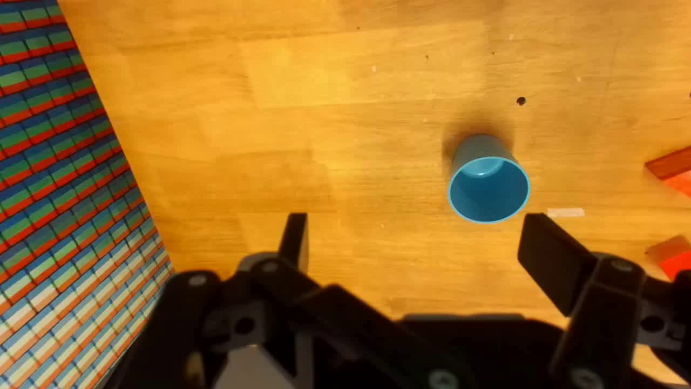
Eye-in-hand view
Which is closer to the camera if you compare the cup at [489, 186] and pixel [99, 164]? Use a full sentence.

Comparing how far the cup at [489, 186] and pixel [99, 164] are from the camera, the nearer is the cup at [489, 186].

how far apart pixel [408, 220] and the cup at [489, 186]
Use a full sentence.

In the real scene, pixel [408, 220] and the cup at [489, 186] are separated by 0.118 metres, point to point.

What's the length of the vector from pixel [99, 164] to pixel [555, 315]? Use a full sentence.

Measured point to point, pixel [99, 164] and pixel [555, 315] are 0.861 metres apart.

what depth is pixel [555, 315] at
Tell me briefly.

The depth of pixel [555, 315] is 0.564 metres.

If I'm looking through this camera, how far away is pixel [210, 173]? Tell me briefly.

Pixel [210, 173] has a depth from the camera of 0.566 metres.

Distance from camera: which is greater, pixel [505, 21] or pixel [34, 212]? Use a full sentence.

As for pixel [505, 21] and pixel [34, 212], the farther away is pixel [34, 212].

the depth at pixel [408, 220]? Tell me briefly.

Pixel [408, 220] lies at roughly 0.539 metres from the camera.

